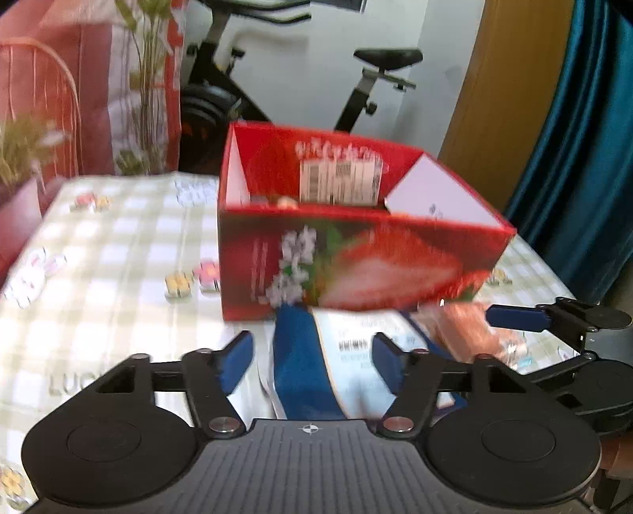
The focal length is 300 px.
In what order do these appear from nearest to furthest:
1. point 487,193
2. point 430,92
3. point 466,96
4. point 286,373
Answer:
point 286,373 → point 466,96 → point 487,193 → point 430,92

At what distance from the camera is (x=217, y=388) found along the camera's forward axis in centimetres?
7.5

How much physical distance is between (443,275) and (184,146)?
1085 millimetres

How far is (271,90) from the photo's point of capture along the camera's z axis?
1.151 m

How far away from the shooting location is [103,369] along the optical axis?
20.7cm

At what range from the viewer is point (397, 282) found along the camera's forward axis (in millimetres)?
286

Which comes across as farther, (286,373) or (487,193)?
(487,193)

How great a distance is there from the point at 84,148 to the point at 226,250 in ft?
1.729

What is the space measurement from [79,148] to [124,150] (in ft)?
0.626

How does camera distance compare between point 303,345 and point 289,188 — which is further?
point 289,188

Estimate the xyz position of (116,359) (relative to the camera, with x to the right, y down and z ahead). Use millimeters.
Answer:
(-179, 84, 220)

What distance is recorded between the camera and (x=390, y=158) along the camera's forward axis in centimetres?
43.4

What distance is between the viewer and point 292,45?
102.1 centimetres

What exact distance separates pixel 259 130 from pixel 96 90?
42.7cm

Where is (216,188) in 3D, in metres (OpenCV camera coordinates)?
(-0.162, -0.135, 0.474)

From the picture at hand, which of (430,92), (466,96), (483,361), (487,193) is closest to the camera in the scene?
(483,361)

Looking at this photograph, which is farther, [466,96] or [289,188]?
[466,96]

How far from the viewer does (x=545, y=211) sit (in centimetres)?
75.0

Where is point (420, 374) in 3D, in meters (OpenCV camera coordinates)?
(0.034, 0.033, 0.084)

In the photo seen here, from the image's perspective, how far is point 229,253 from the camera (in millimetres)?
224

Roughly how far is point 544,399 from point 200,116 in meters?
1.177

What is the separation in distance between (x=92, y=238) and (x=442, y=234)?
0.427 metres

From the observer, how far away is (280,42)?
1.010 meters
